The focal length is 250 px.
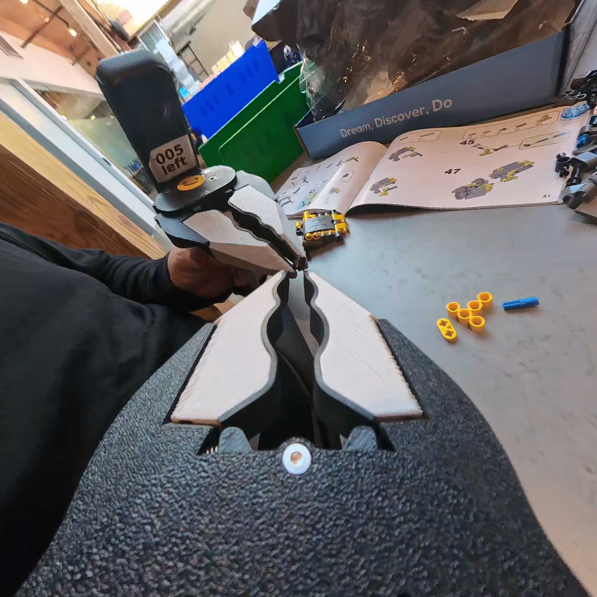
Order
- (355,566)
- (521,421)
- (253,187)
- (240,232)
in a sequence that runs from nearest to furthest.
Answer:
(355,566)
(521,421)
(240,232)
(253,187)

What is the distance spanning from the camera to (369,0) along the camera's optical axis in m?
0.30

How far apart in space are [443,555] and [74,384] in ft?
0.75

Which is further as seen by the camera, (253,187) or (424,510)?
(253,187)

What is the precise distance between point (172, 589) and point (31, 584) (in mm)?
24

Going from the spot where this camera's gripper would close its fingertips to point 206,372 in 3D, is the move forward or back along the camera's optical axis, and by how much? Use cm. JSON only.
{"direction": "back", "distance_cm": 7.8}

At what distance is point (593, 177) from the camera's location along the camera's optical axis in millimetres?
165

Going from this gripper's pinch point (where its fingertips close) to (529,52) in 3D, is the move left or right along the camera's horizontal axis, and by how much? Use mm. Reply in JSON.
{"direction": "right", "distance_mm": 196}

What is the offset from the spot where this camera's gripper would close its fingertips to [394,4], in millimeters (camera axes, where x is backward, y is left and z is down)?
(-153, -117, -346)

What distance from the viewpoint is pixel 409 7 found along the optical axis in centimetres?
30.4

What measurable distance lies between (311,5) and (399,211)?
299 millimetres

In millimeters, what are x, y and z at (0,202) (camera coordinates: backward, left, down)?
(-618, 736, -237)

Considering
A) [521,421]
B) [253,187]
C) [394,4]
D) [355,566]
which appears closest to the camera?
[355,566]

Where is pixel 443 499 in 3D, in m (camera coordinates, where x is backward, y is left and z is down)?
(-0.046, -0.027, 0.037)

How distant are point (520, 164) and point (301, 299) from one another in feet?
0.72

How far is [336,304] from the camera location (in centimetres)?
10.6

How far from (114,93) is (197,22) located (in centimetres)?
707.6

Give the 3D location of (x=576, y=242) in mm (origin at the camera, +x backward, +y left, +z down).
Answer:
(-153, -170, -34)

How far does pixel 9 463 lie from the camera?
0.13 meters

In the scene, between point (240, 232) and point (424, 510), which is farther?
point (240, 232)

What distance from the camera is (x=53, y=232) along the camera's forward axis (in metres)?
0.68

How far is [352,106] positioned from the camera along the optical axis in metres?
0.37

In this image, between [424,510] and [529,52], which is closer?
[424,510]

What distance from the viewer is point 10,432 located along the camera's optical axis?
0.453 feet

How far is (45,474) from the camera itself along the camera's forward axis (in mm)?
137

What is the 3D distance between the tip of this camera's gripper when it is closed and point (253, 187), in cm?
10.2

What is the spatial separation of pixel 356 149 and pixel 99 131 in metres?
6.46
